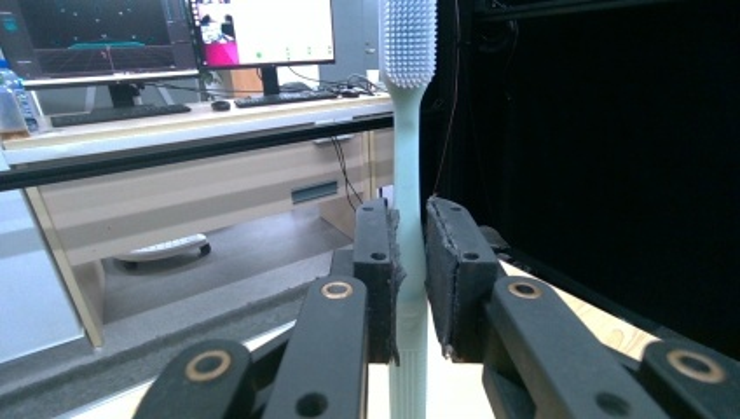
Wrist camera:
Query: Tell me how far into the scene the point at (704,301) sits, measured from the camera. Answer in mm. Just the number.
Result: 970
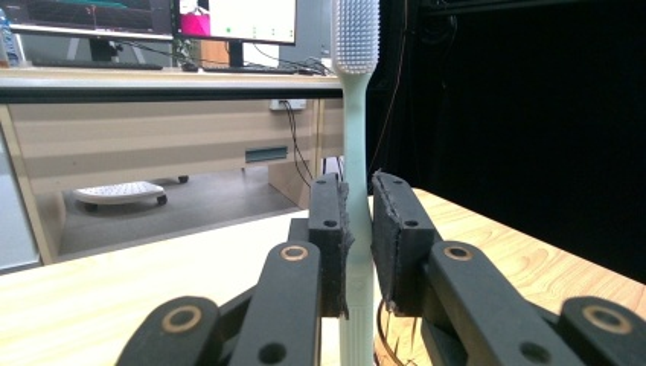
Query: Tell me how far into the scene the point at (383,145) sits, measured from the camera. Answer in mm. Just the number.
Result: 1532
